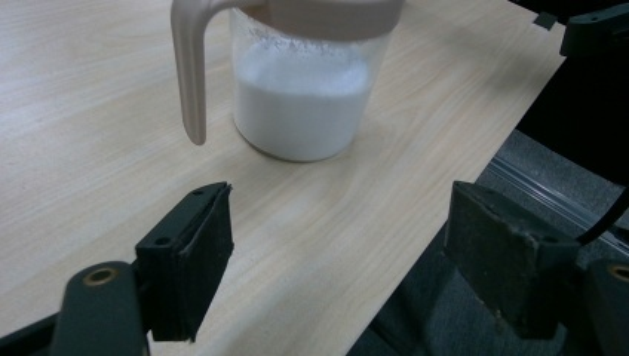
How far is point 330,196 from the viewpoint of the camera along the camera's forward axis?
0.175 m

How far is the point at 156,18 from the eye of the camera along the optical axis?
0.256 metres

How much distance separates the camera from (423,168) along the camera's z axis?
20.1 cm

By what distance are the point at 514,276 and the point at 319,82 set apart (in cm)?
10.7

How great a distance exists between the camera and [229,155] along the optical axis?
0.180 m

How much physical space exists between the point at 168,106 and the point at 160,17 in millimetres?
112

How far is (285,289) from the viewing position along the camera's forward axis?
138 mm

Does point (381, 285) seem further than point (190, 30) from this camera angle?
Yes

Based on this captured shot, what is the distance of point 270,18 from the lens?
121mm

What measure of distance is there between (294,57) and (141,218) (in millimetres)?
100

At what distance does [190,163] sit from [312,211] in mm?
70

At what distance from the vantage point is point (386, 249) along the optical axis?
159 mm

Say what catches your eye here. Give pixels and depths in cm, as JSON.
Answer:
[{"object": "handle", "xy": [187, 70], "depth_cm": 12.5}]

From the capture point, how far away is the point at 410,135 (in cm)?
21.8

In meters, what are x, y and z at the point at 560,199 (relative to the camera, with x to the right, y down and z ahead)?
(0.815, 0.073, 1.050)

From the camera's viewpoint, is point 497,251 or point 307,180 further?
point 307,180

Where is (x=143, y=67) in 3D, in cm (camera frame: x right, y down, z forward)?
(-11.5, -7.4, 21.5)
